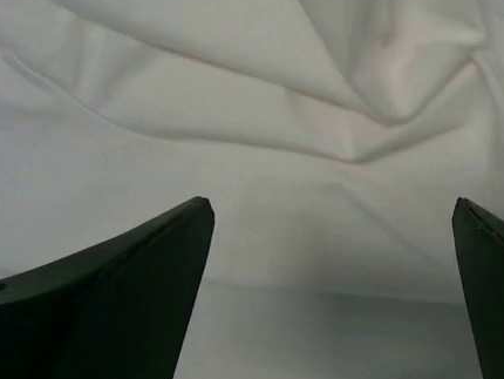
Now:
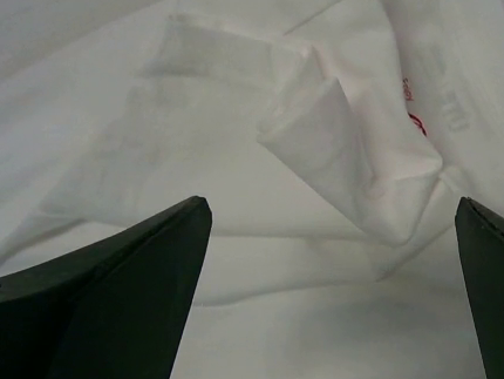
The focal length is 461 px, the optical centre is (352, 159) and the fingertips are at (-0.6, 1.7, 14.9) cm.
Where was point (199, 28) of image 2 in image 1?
out of view
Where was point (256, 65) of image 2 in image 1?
out of view
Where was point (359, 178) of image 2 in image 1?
[367, 23]
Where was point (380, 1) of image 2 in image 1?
out of view
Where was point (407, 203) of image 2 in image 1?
[422, 75]
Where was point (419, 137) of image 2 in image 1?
[464, 2]
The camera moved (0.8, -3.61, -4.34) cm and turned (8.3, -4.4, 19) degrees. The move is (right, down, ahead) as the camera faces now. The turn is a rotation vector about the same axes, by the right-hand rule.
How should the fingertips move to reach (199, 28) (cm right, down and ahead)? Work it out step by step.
Match in image 1: out of view, so can't triangulate
Depth ≈ 25.6 cm
Right of the camera = (x - centre x) · depth / focal length = (199 - 352) · 25.6 / 461 = -8.5 cm
Down from the camera = (y - centre y) · depth / focal length = (28 - 159) · 25.6 / 461 = -7.3 cm
From the fingertips = (right, down, depth) - fingertips = (-8.5, -7.3, 25.6) - (-0.6, 1.7, 14.9) = (-7.9, -9.0, 10.7) cm
If I closed now, would that point be between the fingertips? no
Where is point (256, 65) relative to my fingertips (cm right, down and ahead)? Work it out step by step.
Match in image 1: out of view, so can't triangulate
Depth ≈ 25.3 cm
Right of the camera = (x - centre x) · depth / focal length = (256 - 352) · 25.3 / 461 = -5.3 cm
Down from the camera = (y - centre y) · depth / focal length = (65 - 159) · 25.3 / 461 = -5.2 cm
From the fingertips = (right, down, depth) - fingertips = (-5.3, -5.2, 25.3) - (-0.6, 1.7, 14.9) = (-4.7, -6.9, 10.4) cm
If I closed now, would that point be between the fingertips? no
